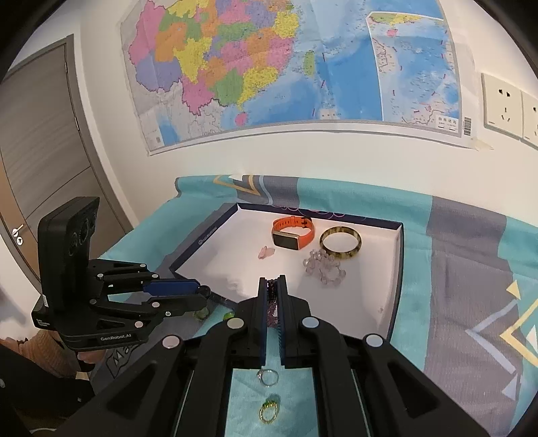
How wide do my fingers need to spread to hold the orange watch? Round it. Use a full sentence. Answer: Measured across, the orange watch comes to 0.06 m.
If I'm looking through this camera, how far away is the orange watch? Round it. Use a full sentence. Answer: Relative to the camera, the orange watch sits at a depth of 0.30 m.
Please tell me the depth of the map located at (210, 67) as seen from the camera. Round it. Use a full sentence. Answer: The map located at (210, 67) is at a depth of 0.33 m.
